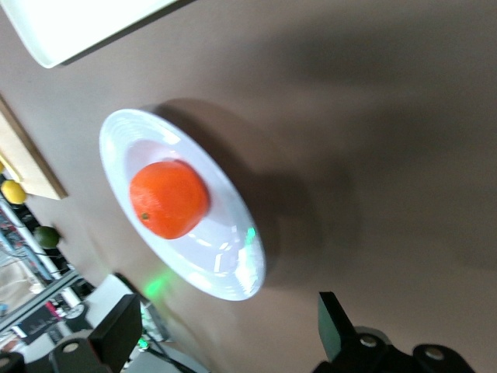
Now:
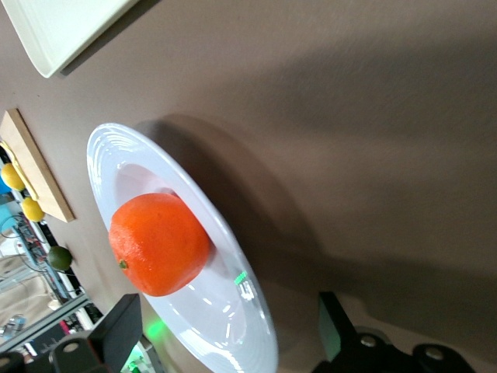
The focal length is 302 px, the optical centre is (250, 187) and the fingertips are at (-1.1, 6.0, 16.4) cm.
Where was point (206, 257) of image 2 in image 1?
[205, 209]
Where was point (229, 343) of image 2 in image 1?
[225, 270]
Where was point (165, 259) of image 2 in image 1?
[177, 209]
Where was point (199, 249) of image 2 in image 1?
[201, 201]
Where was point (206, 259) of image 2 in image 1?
[205, 210]
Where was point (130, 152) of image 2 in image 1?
[142, 130]
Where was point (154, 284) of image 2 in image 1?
[170, 228]
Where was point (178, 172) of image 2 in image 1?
[188, 143]
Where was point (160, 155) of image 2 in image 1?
[174, 131]
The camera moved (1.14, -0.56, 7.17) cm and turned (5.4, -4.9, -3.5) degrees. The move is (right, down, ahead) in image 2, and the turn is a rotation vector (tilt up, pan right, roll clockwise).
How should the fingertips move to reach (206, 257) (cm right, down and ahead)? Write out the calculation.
Same point in image 1: (205, 209)
Lens distortion: small
With the camera's turn undone = (205, 209) rotated by (-5.4, 4.9, 3.5) degrees = (229, 236)
Disparity in x = 229 - 206 = 23 px
Pixels from centre = 229 - 250 = -21 px
Depth = (focal length * move right - pixels from centre * move ahead) / disparity = (302 * 1.14 - (-21) * 7.17) / 23 = (344.28 - (-150.57)) / 23 = 494.85 / 23 = 21.5 cm
Right of the camera = (x - centre x) * depth / focal length = (206 - 250) * 21.5 / 302 = -3.1 cm
Down from the camera = (y - centre y) * depth / focal length = (257 - 187) * 21.5 / 302 = 5.0 cm
From the fingertips = (right, down, depth) - fingertips = (-3.1, 5.0, 21.5) - (-1.1, 6.0, 16.4) = (-2.0, -1.0, 5.1) cm
Would closing now pinch that exact spot? no
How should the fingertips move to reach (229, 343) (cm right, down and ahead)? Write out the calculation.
Same point in image 1: (225, 270)
Lens distortion: small
With the camera's turn undone = (225, 270) rotated by (-5.4, 4.9, 3.5) degrees = (244, 300)
Disparity in y = 300 - 343 = -43 px
Pixels from centre = 300 - 187 = 113 px
Depth = (focal length * move down - pixels from centre * move ahead) / disparity = (302 * (-0.56) - 113 * 7.17) / (-43) = (-169.12 - 810.21) / (-43) = -979.33 / (-43) = 22.8 cm
Right of the camera = (x - centre x) * depth / focal length = (229 - 250) * 22.8 / 302 = -1.6 cm
Down from the camera = (y - centre y) * depth / focal length = (343 - 187) * 22.8 / 302 = 11.8 cm
From the fingertips = (right, down, depth) - fingertips = (-1.6, 11.8, 22.8) - (-1.1, 6.0, 16.4) = (-0.5, 5.8, 6.4) cm
Would closing now pinch that exact spot? no
